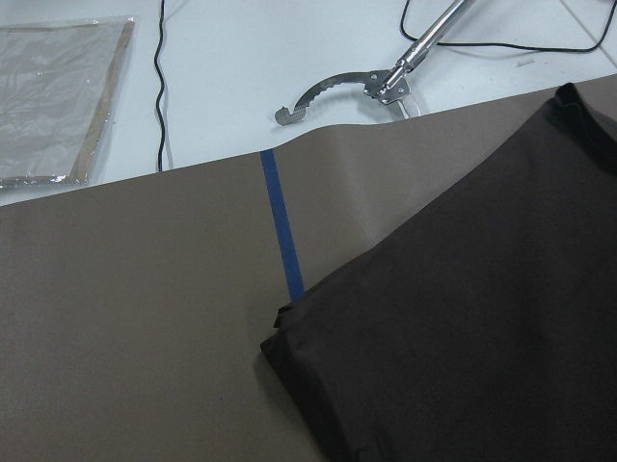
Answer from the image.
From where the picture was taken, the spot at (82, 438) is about 25.4 cm away.
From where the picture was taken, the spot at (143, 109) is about 52.8 cm away.
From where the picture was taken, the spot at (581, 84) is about 35.6 cm away.
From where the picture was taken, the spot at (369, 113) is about 49.8 cm away.
